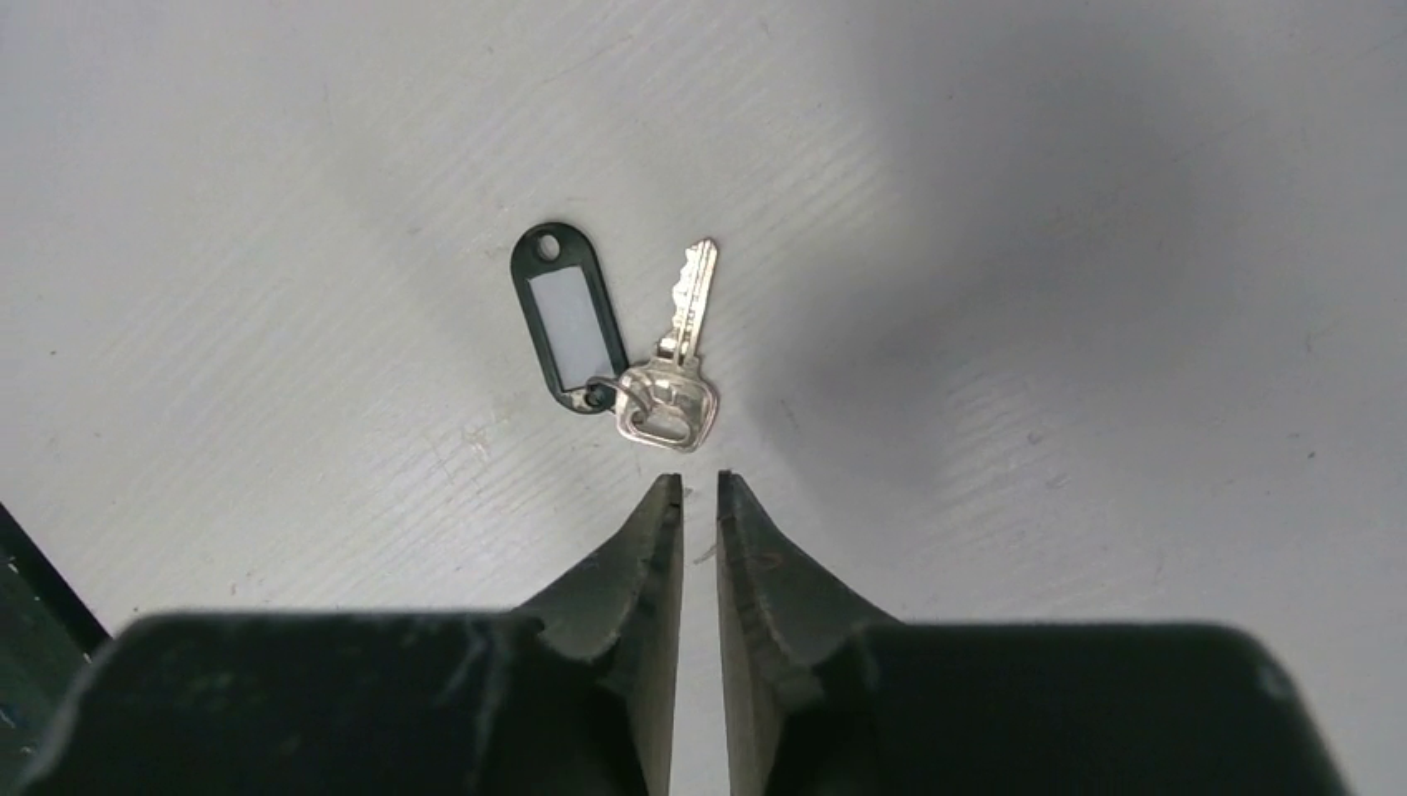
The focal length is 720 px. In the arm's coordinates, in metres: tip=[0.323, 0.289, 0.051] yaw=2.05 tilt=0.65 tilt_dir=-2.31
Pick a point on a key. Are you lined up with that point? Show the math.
Key: at (677, 362)
Where the gripper would land, going straight down: (734, 439)
Error right in the image ~ -0.015 m
Error up in the image ~ 0.019 m
Image right, in the arm's axes = (cos(yaw), sin(yaw)) = (cos(2.05), sin(2.05)) = (-0.461, 0.887)
Image up, in the arm's axes = (-sin(yaw), cos(yaw)) = (-0.887, -0.461)
Move = error right * image right + error up * image up = -0.015 * (-0.461, 0.887) + 0.019 * (-0.887, -0.461) = (-0.010, -0.022) m
New position = tip + move = (0.323, 0.289) + (-0.010, -0.022) = (0.313, 0.267) m
Length of the move = sqrt((-0.010)**2 + (-0.022)**2) = 0.024 m
Lined up (within 0.02 m)? 0.024 >= 0.02, so no
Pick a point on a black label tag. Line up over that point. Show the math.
Black label tag: at (568, 319)
Where the gripper would land, going straight down: (734, 439)
Error right in the image ~ -0.043 m
Error up in the image ~ 0.029 m
Image right, in the arm's axes = (cos(yaw), sin(yaw)) = (cos(2.05), sin(2.05)) = (-0.461, 0.887)
Image up, in the arm's axes = (-sin(yaw), cos(yaw)) = (-0.887, -0.461)
Move = error right * image right + error up * image up = -0.043 * (-0.461, 0.887) + 0.029 * (-0.887, -0.461) = (-0.006, -0.052) m
New position = tip + move = (0.323, 0.289) + (-0.006, -0.052) = (0.317, 0.237) m
Length of the move = sqrt((-0.006)**2 + (-0.052)**2) = 0.052 m
Already lined up (within 0.02 m)? 0.052 >= 0.02, so no
